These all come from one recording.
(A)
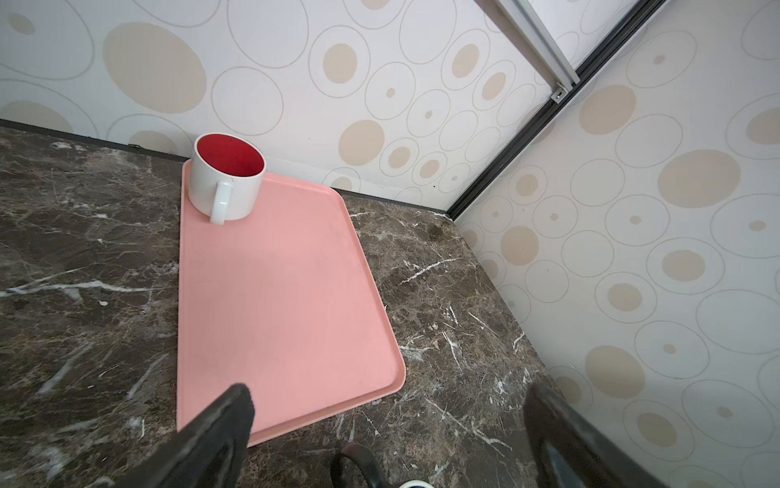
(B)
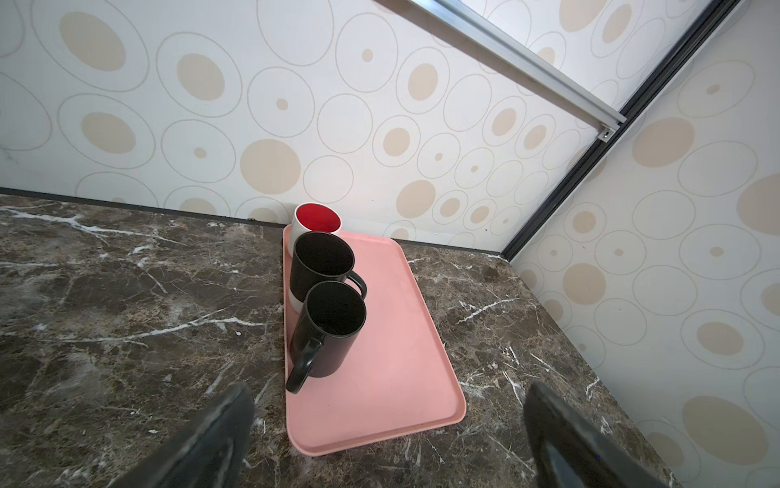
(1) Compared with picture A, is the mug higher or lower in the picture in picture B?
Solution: lower
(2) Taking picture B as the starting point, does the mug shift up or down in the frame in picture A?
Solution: up
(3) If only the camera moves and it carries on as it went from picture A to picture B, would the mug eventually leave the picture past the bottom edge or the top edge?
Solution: the bottom edge
